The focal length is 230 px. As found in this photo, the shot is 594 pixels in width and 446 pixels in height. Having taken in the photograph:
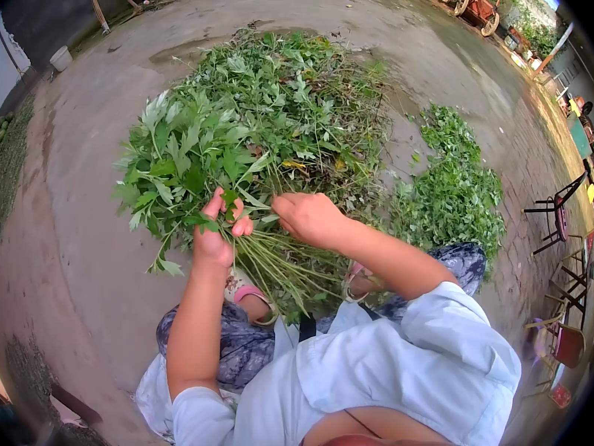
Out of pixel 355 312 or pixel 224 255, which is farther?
pixel 355 312

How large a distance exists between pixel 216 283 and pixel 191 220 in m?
0.102

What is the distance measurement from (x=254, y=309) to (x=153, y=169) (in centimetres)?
57.6

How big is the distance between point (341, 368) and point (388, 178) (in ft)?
2.785

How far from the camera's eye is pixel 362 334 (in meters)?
0.265

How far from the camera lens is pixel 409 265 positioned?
0.920 ft

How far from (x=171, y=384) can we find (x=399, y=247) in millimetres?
395

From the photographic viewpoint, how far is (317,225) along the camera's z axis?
0.315 meters

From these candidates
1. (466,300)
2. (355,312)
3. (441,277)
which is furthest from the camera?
(355,312)

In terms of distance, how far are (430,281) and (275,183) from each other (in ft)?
1.204

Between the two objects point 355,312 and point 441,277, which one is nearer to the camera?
point 441,277

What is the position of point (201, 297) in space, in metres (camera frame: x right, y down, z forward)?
(-0.127, 0.101, 0.277)

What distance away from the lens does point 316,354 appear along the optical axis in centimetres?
25.5

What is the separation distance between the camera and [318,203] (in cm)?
32.6

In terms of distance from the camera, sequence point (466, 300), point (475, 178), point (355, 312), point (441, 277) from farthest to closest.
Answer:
point (475, 178)
point (355, 312)
point (441, 277)
point (466, 300)

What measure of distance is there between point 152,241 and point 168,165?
0.731 m

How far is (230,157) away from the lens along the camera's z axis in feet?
0.923

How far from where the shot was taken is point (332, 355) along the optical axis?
24.7 centimetres

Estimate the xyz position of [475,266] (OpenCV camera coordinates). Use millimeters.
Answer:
(432, 107, 416)

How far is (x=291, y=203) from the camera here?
0.324 meters

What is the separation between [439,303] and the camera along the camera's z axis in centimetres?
25.4

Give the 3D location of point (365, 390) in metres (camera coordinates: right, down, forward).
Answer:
(0.077, 0.182, 0.191)
